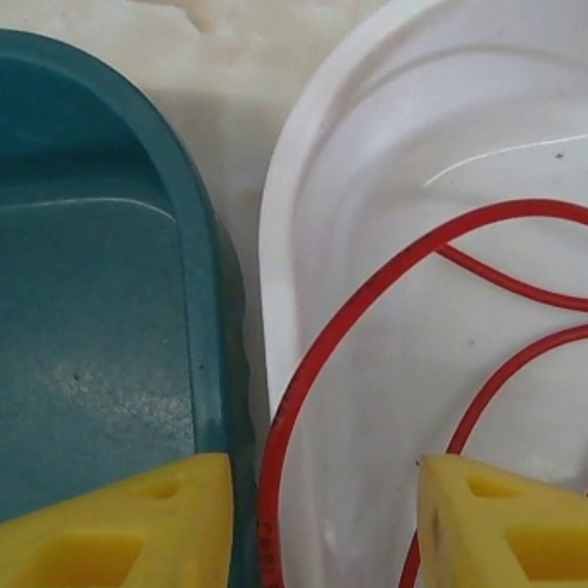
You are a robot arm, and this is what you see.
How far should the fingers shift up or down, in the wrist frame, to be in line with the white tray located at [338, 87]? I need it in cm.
Move 4.5 cm up.
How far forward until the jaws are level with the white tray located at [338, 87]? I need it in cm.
The white tray located at [338, 87] is 4.5 cm ahead.
